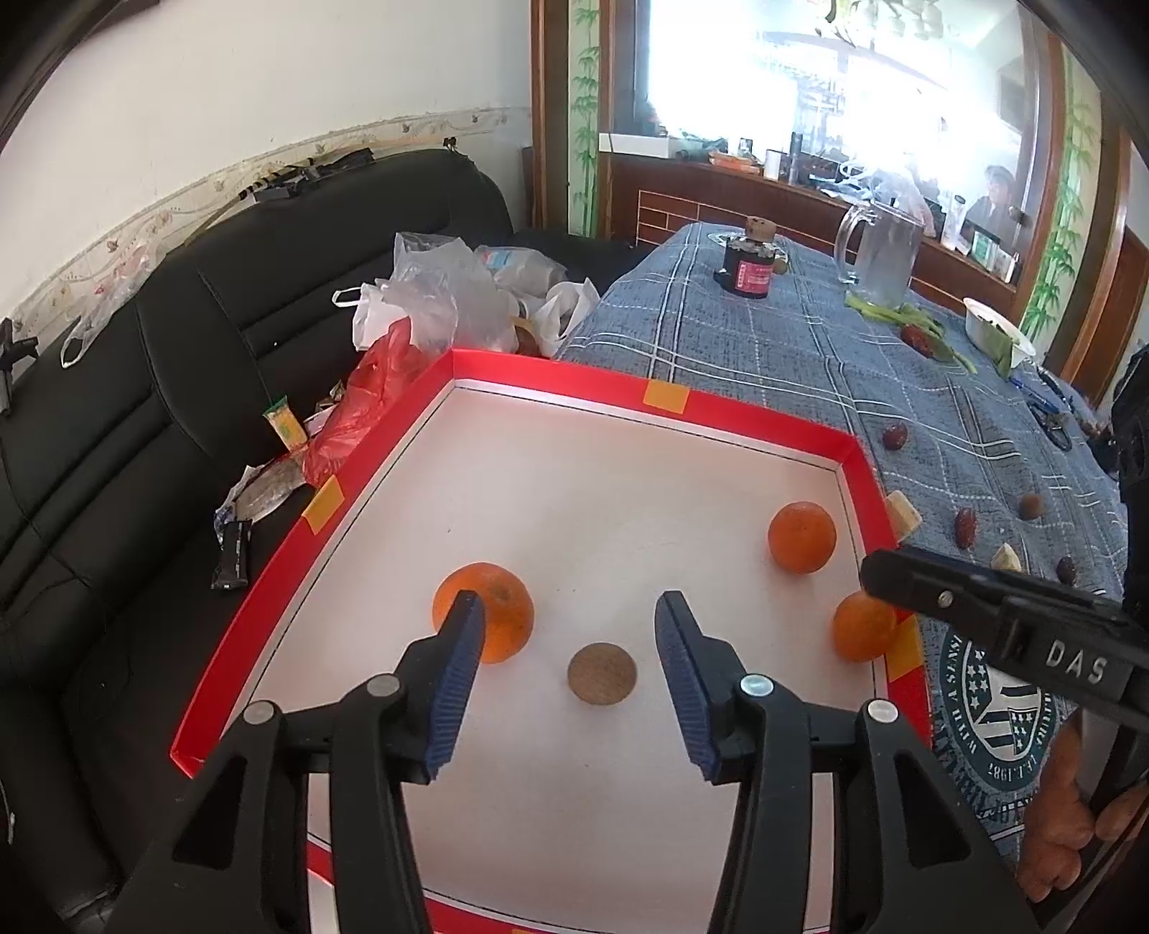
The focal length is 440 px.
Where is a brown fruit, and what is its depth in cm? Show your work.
Position in the image: (602, 674)
Opposite edges: (566, 674), (638, 674)
Span in the image = 638 − 566 = 72 px
Physical span ≈ 2.4 cm
Distance from the camera = focal length × physical span ÷ span in the image = 440 × 2.4 ÷ 72 = 14.7 cm
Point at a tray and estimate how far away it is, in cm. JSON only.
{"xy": [859, 460], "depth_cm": 22.3}
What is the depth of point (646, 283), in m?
0.415
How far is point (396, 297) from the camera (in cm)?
62.7
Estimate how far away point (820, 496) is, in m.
0.228
